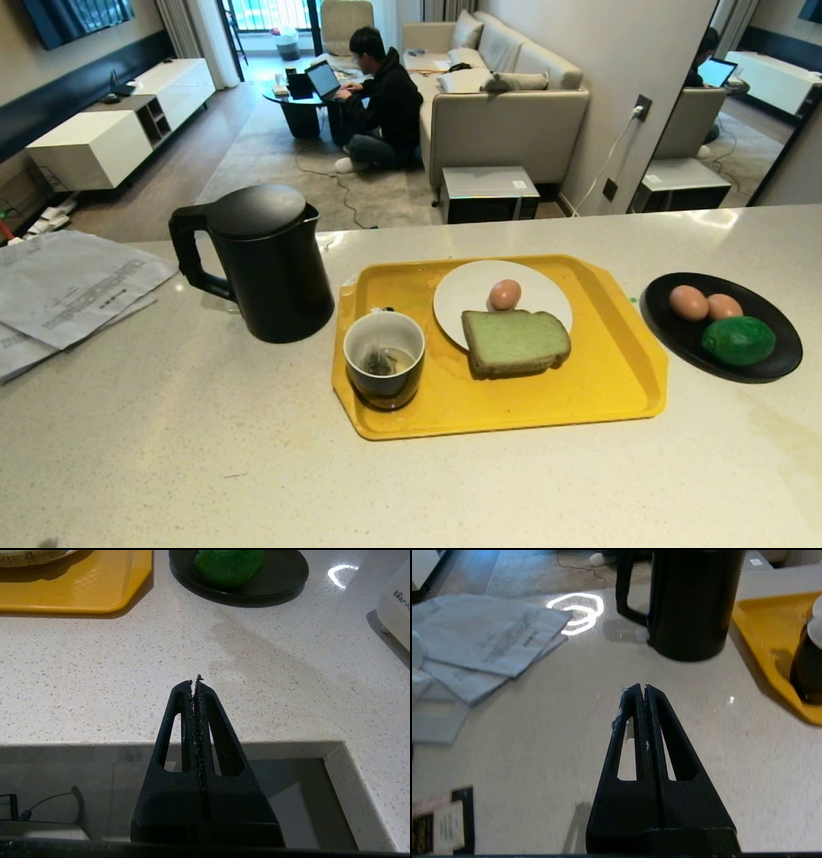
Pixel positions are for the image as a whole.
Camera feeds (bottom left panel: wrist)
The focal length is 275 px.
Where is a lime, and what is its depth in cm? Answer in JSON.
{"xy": [228, 565], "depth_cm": 32.6}
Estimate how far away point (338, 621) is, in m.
0.349
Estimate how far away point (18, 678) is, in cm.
26.7
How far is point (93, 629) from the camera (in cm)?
31.3
